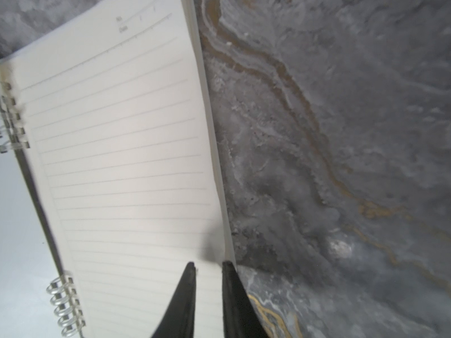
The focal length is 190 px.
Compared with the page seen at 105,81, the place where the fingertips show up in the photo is lower.
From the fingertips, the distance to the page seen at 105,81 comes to 4.3 inches.
